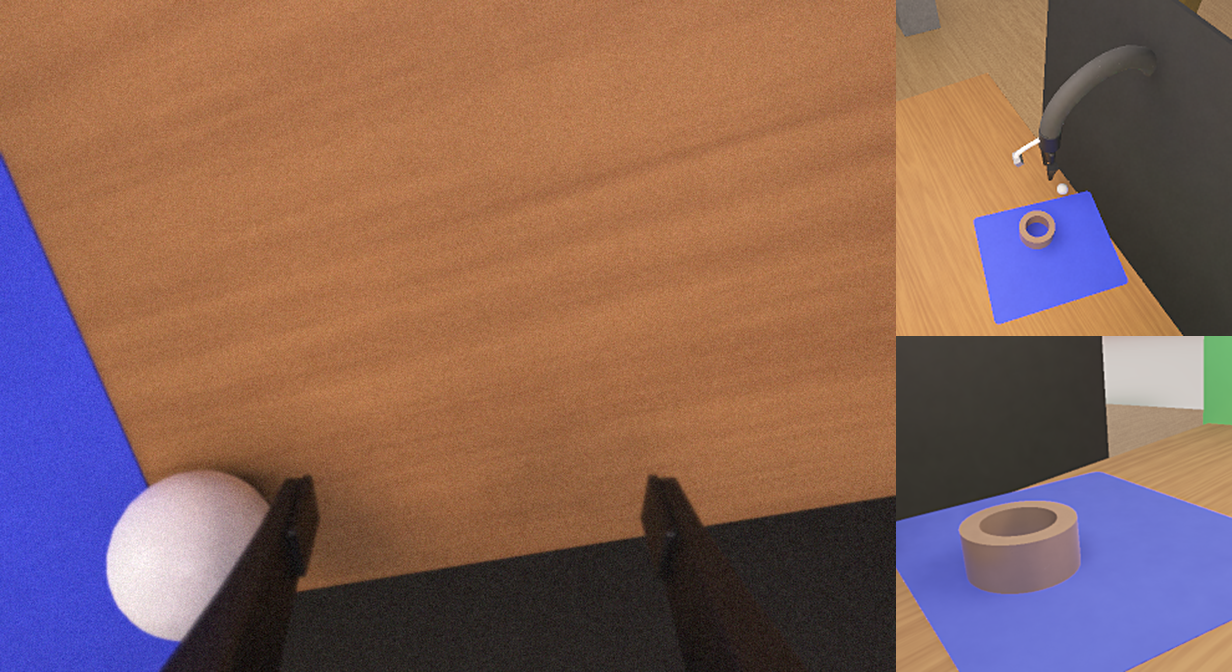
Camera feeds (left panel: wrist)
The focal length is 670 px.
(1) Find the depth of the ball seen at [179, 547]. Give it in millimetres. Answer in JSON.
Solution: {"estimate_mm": 148}
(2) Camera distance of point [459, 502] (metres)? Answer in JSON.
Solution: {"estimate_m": 0.179}
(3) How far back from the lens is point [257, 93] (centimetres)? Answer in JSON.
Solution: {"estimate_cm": 12.4}
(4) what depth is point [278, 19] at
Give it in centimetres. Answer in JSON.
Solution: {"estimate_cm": 11.7}
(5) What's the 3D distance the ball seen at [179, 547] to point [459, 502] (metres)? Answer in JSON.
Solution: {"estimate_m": 0.070}
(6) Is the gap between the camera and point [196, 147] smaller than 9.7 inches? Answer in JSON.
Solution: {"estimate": true}
